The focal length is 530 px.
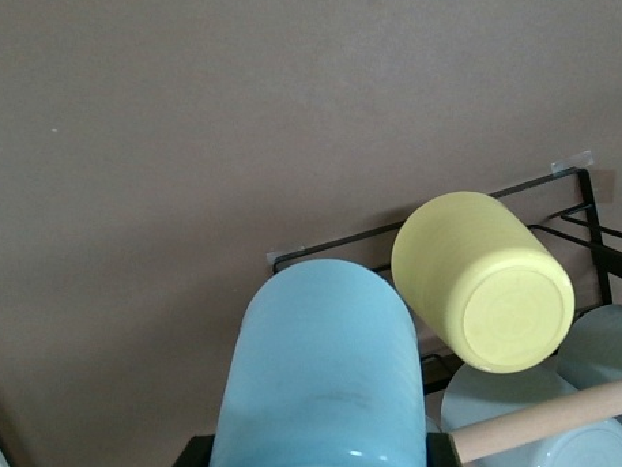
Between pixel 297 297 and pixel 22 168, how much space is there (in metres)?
0.259

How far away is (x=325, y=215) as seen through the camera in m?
0.367

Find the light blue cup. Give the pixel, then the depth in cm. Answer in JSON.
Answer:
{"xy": [319, 449], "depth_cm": 12.3}

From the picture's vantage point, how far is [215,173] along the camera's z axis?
1.185 ft

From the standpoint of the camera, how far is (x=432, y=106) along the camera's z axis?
1.161 feet

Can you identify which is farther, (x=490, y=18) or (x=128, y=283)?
(x=128, y=283)

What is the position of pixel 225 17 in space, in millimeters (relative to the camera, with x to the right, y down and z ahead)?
(-53, -136, 343)

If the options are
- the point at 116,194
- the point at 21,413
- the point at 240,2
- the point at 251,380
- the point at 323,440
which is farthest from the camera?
the point at 21,413

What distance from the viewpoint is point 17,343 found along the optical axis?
15.03 inches

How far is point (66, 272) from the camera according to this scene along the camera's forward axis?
14.67 inches

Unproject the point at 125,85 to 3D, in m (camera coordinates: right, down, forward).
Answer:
(-0.117, -0.094, 0.350)

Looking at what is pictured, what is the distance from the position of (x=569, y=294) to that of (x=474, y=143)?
0.565 feet

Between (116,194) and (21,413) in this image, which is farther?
(21,413)

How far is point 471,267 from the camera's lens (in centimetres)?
21.5

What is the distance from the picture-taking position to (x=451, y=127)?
1.169 ft

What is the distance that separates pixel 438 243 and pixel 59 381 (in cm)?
29.8

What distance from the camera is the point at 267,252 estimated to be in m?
0.372

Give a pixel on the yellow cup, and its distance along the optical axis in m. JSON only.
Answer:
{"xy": [485, 282], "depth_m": 0.212}

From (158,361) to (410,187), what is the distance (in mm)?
219
